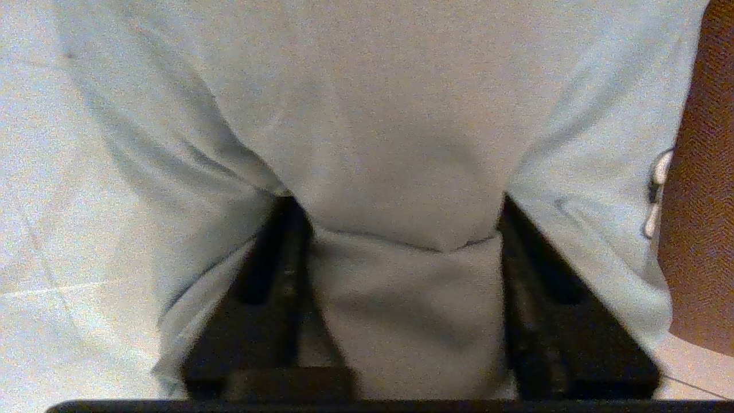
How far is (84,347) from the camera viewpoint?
0.568 ft

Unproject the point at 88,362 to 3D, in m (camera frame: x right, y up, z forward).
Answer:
(-0.135, -0.073, 0.177)

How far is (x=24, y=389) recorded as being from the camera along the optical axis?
0.165 m

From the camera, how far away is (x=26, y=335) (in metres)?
0.160

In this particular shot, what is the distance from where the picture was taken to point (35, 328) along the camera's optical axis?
161 millimetres

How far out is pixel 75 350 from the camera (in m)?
0.172

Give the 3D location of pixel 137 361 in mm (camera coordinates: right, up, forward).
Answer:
(-117, -77, 186)

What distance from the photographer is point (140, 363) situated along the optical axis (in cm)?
18.6

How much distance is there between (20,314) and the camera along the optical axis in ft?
0.516

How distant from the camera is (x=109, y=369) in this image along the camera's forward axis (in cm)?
18.2

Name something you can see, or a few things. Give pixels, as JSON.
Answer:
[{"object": "pillow", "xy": [396, 143]}]
